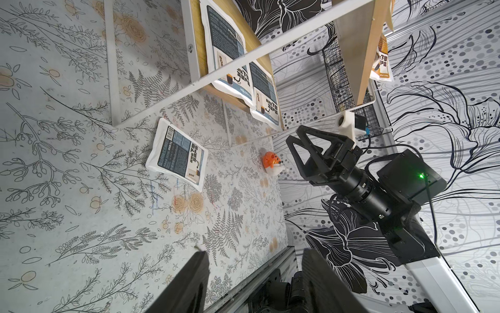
left/right distance from the fingertips to the white pouch at (177, 157) left 0.140m
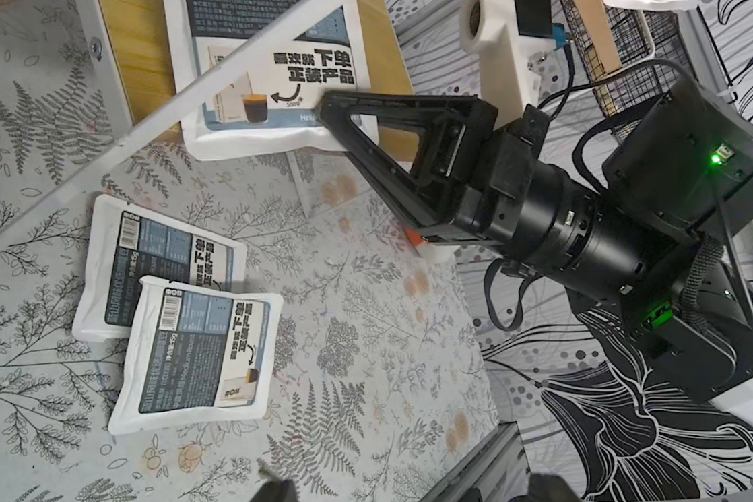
left/right distance from the fingertips to the white pouch at (139, 242) left 0.195m
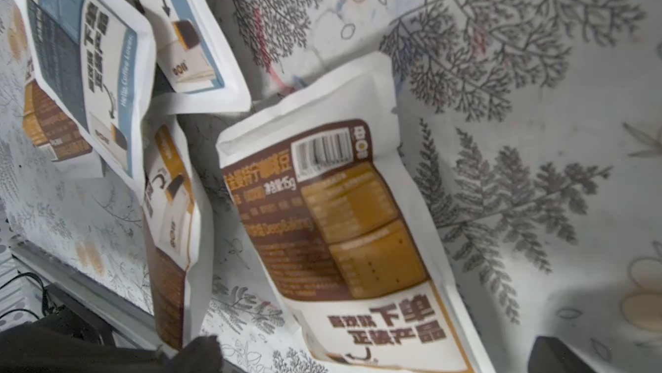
left/right distance from the fingertips to the white pouch at (325, 192) left 0.016m
